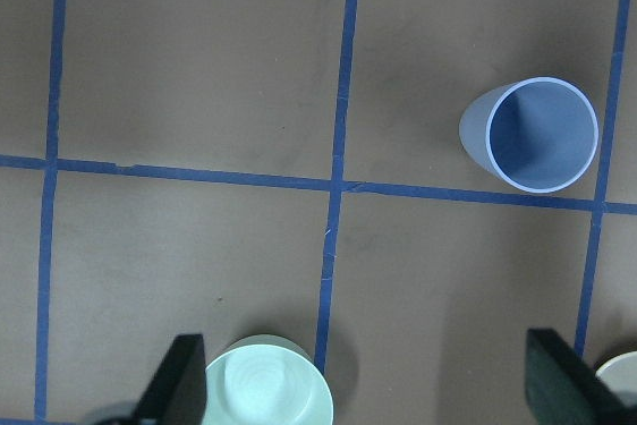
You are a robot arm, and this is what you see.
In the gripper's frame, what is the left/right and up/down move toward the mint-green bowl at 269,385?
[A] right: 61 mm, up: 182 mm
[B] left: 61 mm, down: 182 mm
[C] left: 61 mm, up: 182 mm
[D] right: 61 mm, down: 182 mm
[B]
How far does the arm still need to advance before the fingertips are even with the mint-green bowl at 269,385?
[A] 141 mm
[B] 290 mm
[B]
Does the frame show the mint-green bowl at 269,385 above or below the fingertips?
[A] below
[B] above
[A]
